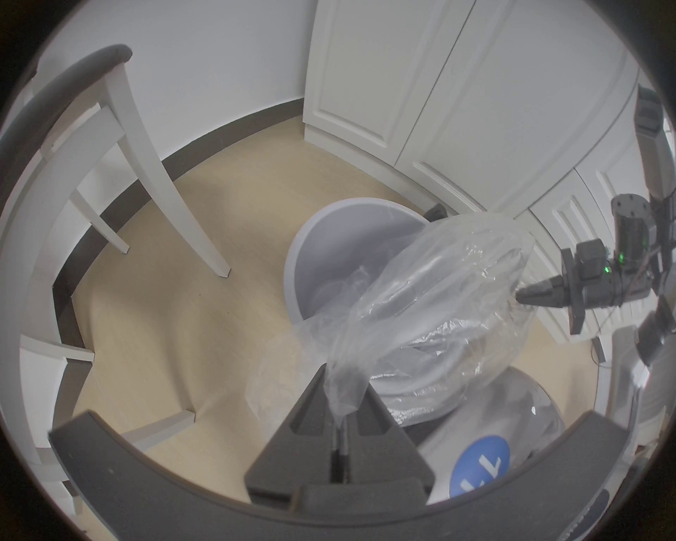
What distance is pixel (x=339, y=165) from the camera at? Measure in meters. Roughly is fine. Just the number.
Answer:
0.62
What's the z-distance of pixel (x=423, y=114) from the camera? Measure in meters. Roughly is fine. Just the number.
Answer:
0.36
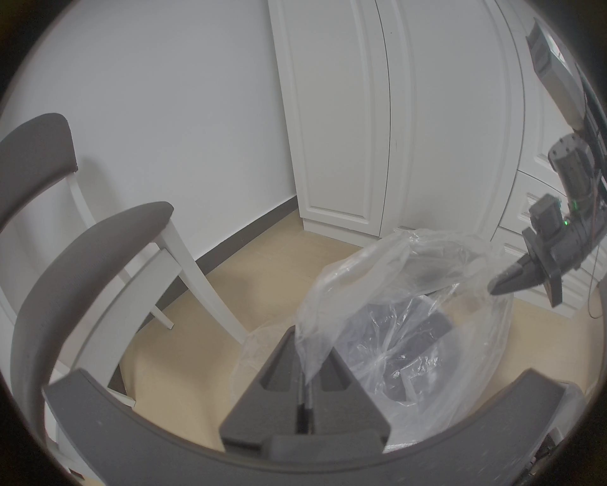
What distance is pixel (x=442, y=186) from the camera at? Measure in meters. Roughly is fine. Just the number.
Answer:
0.38
What's the z-distance of pixel (x=316, y=188) from the camera? Measure in meters. Roughly is fine. Just the number.
Answer:
0.68
